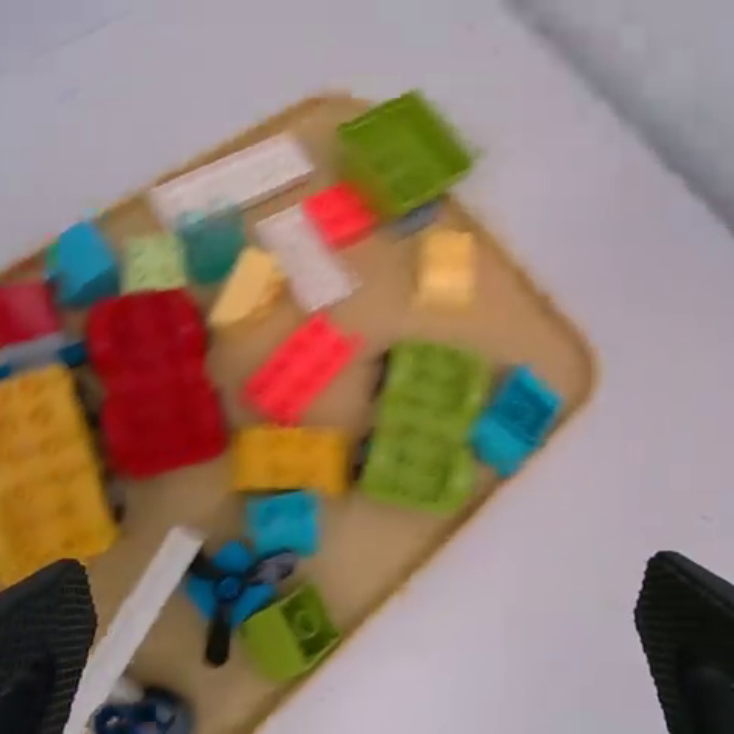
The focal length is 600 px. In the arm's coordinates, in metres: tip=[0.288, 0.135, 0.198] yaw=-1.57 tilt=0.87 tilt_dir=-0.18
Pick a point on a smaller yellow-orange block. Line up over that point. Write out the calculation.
Smaller yellow-orange block: at (288, 461)
Spot straight below the gripper: (281, 609)
Error right in the picture ≈ 0.000 m
Error up in the picture ≈ 0.072 m
Picture right, in the arm's axes = (cos(yaw), sin(yaw)) = (cos(-1.57), sin(-1.57)) = (0.001, -1.000)
Picture up, in the arm's axes = (-sin(yaw), cos(yaw)) = (1.000, 0.001)
Move = error right × picture right + error up × picture up = 0.000 × (0.001, -1.000) + 0.072 × (1.000, 0.001) = (0.072, 0.000) m
Goal = tip + move = (0.288, 0.135) + (0.072, 0.000) = (0.360, 0.135) m
Distance to move = √(0.072² + 0.000²) = 0.072 m
Lined up already (within 0.02 m)? 0.072 ≥ 0.02, so no
